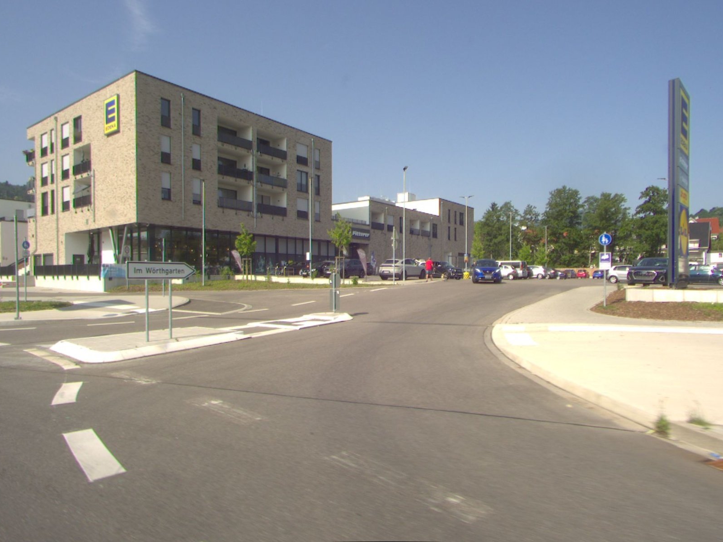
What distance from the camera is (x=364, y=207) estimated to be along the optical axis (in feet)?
209

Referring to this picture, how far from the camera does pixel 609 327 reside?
11807 mm

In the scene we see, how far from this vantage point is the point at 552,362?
7450 mm

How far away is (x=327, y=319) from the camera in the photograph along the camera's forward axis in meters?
15.9

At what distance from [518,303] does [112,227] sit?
37.4 meters

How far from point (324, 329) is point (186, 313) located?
29.2 ft

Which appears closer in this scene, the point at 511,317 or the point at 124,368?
the point at 124,368

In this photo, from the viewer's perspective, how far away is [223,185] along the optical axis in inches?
1868

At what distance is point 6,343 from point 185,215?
31124 mm

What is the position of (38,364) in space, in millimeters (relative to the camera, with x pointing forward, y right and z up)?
(8917, -6237, -1749)

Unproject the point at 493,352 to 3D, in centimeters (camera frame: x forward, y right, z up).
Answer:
(936, 284, -169)

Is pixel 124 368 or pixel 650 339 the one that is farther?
pixel 650 339

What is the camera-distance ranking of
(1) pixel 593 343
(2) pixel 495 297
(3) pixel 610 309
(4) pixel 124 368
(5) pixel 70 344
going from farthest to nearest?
1. (2) pixel 495 297
2. (3) pixel 610 309
3. (5) pixel 70 344
4. (1) pixel 593 343
5. (4) pixel 124 368

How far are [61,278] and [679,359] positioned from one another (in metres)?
44.8

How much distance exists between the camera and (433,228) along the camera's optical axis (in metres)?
78.0

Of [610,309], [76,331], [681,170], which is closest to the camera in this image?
[76,331]

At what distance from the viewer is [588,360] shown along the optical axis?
768 cm

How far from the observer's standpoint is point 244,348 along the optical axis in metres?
10.5

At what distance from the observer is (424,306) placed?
19.7 meters

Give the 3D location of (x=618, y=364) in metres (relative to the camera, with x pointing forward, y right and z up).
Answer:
(7.19, 4.31, -1.51)

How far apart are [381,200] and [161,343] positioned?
63.0 metres

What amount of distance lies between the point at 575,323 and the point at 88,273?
36.1m
